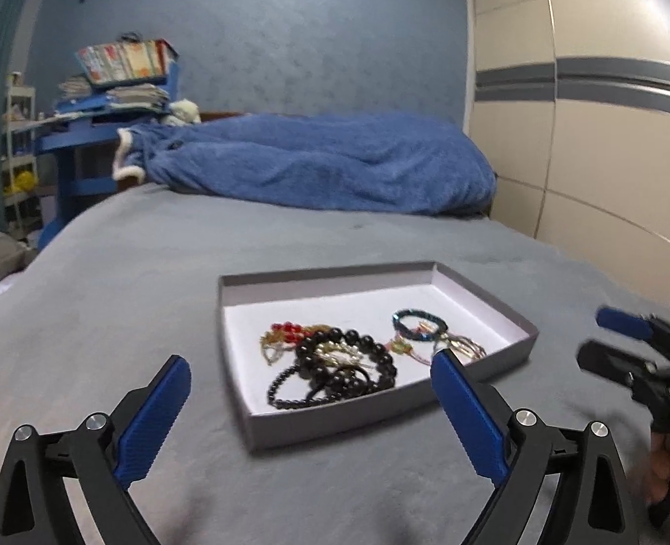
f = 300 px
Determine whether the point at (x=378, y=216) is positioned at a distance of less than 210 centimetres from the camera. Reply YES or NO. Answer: YES
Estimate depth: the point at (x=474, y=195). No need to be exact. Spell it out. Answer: one hundred centimetres
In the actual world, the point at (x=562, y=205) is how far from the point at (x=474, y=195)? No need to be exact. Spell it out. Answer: seventy centimetres
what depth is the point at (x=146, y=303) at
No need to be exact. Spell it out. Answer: twenty-nine centimetres
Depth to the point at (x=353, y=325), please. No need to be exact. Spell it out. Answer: thirty-one centimetres
